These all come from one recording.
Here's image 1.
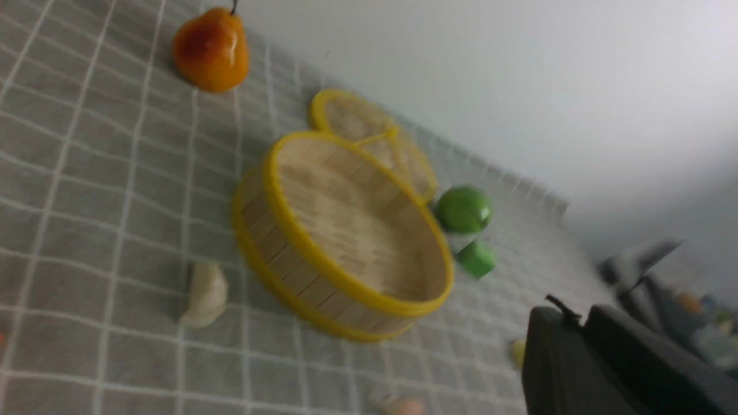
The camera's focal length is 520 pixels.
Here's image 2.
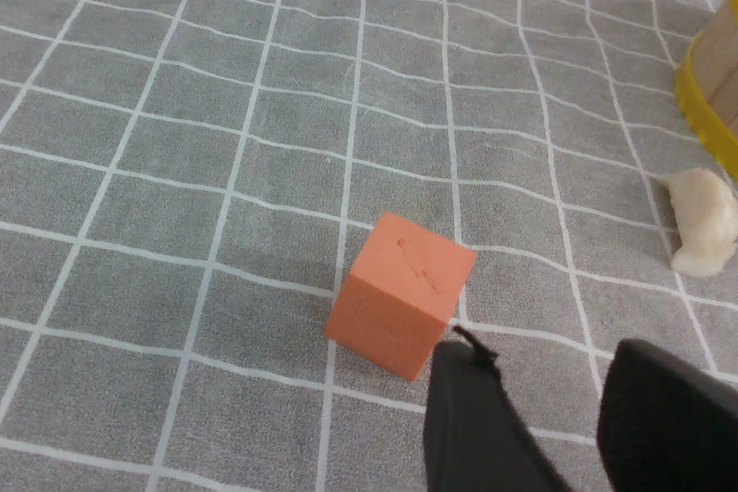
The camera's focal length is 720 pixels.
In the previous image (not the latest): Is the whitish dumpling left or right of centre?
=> left
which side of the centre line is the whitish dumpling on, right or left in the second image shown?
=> right
